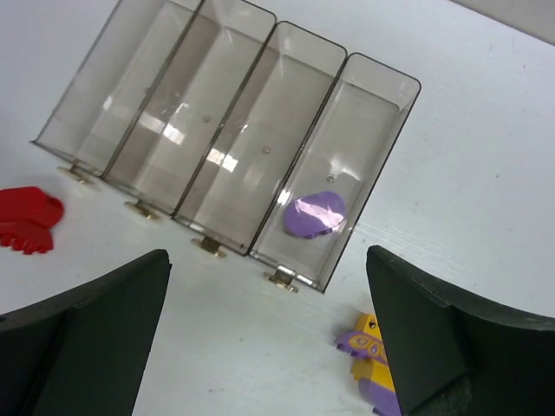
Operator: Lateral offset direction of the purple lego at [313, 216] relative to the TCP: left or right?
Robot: Looks like right.
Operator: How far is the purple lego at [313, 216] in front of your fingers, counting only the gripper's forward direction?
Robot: That'd be 136 mm.
